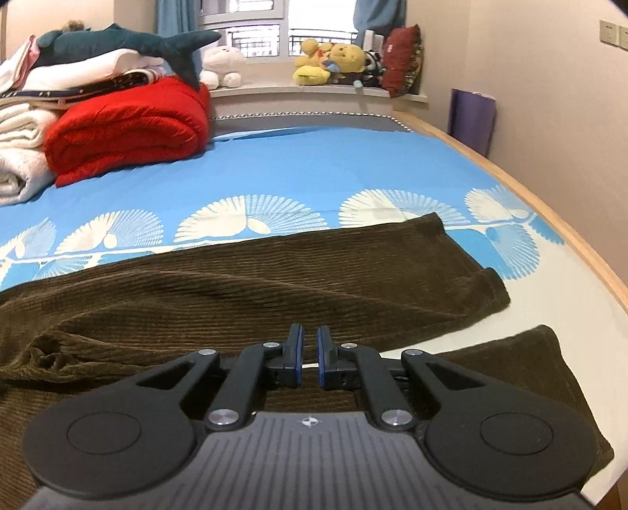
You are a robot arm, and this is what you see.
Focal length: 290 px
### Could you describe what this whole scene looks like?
A dark gripper reaches over a bed where a pair of brown corduroy trousers is laid out on a patterned sheet. Folded bedding and a shark-like plush toy are piled at the left, and more soft toys sit on the ledge by a window. A purple rolled or folded item leans against the wall on the right.

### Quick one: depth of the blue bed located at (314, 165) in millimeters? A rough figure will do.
751 millimetres

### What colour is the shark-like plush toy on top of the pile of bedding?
Dark teal

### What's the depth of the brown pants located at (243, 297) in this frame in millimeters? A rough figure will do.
352 millimetres

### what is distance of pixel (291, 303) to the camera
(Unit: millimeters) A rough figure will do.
347 millimetres

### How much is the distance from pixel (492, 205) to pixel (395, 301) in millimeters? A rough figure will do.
439 millimetres

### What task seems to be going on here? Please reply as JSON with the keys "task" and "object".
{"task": "handling or folding clothing on a bed", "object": "brown corduroy trousers"}

